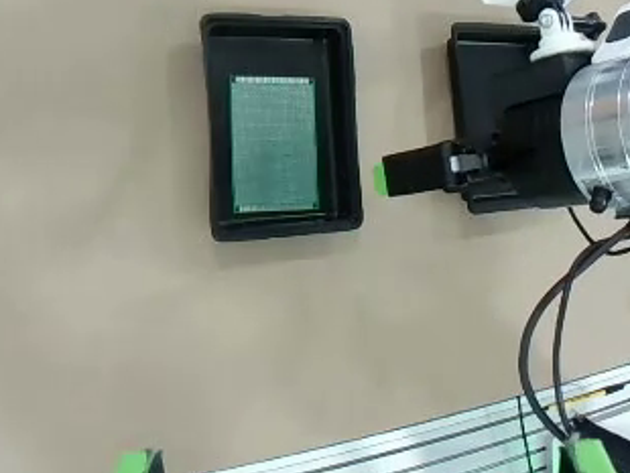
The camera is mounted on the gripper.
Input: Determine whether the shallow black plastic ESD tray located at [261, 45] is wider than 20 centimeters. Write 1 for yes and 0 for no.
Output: 0
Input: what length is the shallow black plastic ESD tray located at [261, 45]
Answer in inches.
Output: approximately 8 inches
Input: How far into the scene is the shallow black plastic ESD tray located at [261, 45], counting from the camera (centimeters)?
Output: approximately 63 centimeters
